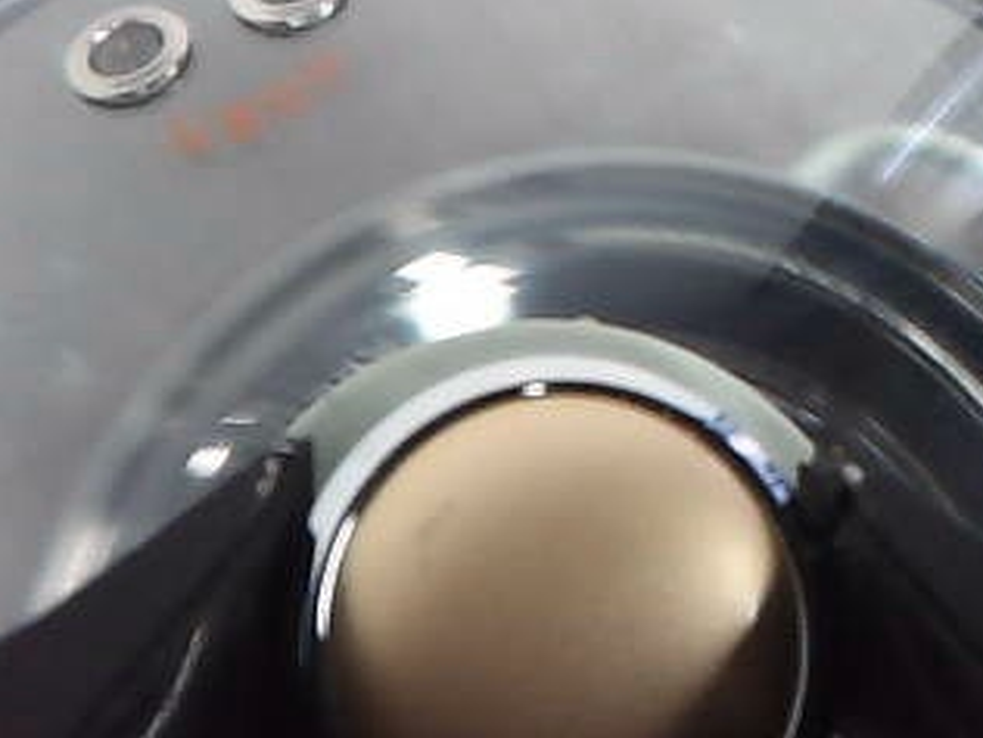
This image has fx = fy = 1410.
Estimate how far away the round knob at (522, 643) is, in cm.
10.9
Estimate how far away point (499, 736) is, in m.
0.104
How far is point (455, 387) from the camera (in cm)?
11.4
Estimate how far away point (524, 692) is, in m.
0.105
